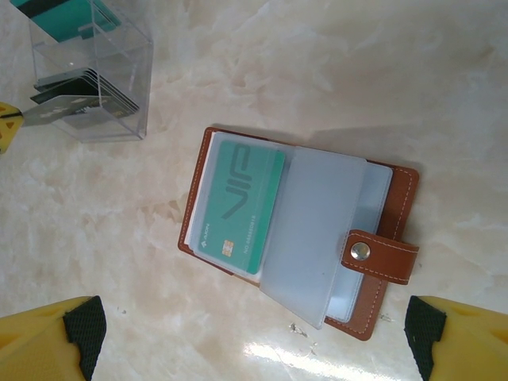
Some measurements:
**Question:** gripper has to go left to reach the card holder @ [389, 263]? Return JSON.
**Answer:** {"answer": false}

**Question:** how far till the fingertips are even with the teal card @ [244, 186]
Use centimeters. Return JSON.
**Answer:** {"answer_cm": 13.1}

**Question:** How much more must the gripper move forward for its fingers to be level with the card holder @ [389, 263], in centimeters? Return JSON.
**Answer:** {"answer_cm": 6.0}

